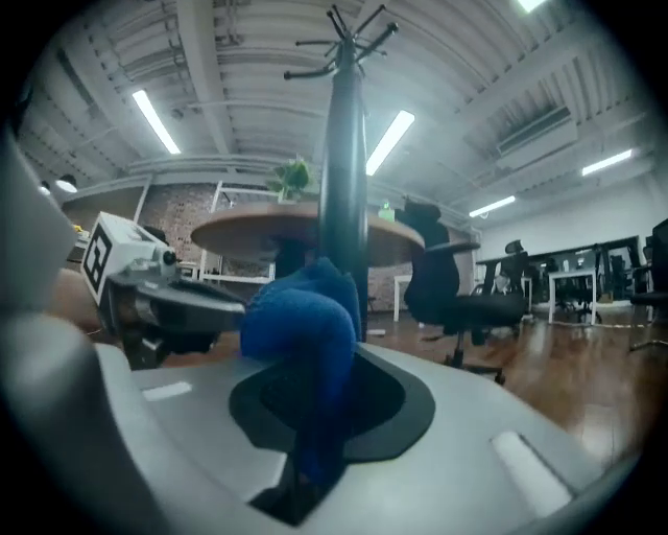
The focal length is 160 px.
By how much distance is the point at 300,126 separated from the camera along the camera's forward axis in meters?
2.014

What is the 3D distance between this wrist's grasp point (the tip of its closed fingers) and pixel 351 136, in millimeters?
196

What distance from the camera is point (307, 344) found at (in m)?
0.076

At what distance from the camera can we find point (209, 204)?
92.41 inches

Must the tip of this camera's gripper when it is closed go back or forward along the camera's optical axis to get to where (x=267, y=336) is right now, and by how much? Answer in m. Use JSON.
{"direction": "back", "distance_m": 0.037}

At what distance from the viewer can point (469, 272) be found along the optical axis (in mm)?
4094

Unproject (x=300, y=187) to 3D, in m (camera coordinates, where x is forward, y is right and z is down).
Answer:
(0.487, -0.126, -0.254)

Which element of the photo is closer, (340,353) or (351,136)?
(340,353)

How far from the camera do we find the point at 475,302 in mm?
484

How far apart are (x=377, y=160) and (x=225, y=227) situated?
93.27 inches

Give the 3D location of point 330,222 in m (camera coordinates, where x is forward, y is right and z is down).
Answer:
(0.135, -0.007, -0.037)

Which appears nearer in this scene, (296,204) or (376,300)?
(296,204)

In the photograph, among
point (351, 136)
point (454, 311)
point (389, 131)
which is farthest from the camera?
point (389, 131)

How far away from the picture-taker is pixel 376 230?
1.083ft

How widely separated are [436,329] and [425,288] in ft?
5.723

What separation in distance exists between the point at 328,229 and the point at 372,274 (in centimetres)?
312.8

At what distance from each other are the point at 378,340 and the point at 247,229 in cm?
175.5

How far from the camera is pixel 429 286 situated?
784mm

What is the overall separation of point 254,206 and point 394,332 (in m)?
2.172

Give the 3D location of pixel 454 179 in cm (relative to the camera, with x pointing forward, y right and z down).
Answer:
(279.3, 261.2, -189.5)

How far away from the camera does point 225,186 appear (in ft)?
8.198

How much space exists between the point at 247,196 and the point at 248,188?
0.691 metres

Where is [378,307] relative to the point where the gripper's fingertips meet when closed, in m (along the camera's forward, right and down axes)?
(3.035, 0.847, 0.860)

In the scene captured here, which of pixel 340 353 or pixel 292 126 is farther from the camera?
pixel 292 126

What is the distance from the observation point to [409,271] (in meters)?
3.493

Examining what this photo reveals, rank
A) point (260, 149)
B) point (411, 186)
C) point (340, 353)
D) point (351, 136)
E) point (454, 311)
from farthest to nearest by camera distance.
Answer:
point (411, 186)
point (260, 149)
point (454, 311)
point (351, 136)
point (340, 353)

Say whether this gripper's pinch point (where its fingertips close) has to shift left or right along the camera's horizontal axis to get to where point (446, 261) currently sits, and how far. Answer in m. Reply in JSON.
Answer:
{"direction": "right", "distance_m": 0.703}
